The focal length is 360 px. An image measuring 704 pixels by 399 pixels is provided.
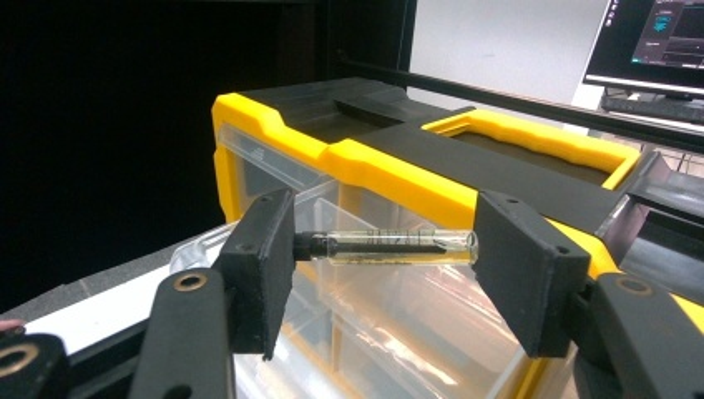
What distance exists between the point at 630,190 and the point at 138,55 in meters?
1.206

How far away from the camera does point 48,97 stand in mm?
931

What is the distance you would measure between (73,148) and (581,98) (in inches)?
69.70

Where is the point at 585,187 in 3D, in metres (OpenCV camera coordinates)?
(0.103, -0.005, 0.158)

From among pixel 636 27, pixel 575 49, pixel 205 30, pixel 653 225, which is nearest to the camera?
pixel 653 225

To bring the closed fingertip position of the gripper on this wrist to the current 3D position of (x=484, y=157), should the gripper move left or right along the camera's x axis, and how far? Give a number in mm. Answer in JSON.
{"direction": "right", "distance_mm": 59}

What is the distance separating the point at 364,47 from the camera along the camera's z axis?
4.870 ft

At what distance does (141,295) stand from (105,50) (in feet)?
2.633

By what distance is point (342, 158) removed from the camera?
0.596ft

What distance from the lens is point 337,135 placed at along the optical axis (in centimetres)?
22.4

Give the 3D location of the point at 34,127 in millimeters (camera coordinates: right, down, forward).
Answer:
(-830, -188, 937)

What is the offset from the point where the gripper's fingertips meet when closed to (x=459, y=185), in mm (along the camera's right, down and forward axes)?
(37, -12, 42)

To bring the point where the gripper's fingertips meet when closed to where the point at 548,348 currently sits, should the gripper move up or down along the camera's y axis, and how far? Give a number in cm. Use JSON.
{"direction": "down", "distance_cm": 2.4}

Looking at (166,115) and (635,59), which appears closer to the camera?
(166,115)

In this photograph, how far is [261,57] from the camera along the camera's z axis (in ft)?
4.227

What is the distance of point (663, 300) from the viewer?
0.197 feet

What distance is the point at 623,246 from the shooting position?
13.0cm

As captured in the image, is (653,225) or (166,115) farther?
(166,115)

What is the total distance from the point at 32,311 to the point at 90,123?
1.959ft

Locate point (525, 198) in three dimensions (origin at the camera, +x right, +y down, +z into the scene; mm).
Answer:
(71, 0, 146)

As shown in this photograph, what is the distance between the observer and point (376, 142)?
19.3 centimetres

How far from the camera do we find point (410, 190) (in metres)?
0.161

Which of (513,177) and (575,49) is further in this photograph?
(575,49)

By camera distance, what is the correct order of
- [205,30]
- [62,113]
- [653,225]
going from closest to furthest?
1. [653,225]
2. [62,113]
3. [205,30]

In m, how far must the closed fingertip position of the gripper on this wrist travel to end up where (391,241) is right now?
0.029

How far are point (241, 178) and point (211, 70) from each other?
1048 mm
